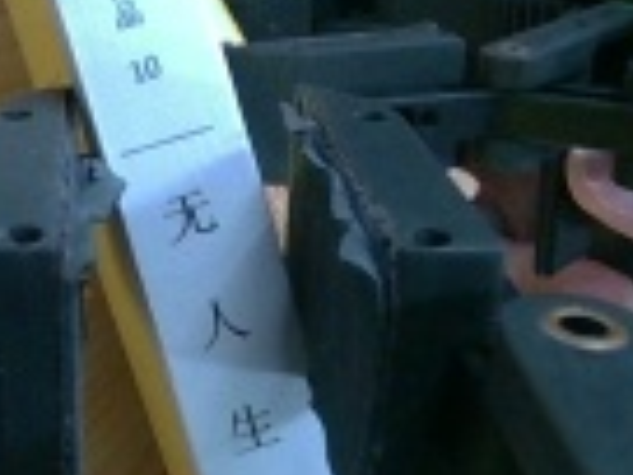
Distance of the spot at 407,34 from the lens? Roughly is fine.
0.17 m
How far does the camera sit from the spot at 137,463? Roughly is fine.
0.18 m
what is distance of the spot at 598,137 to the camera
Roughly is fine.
0.17 m
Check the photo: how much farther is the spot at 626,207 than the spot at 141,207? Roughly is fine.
0.11 m
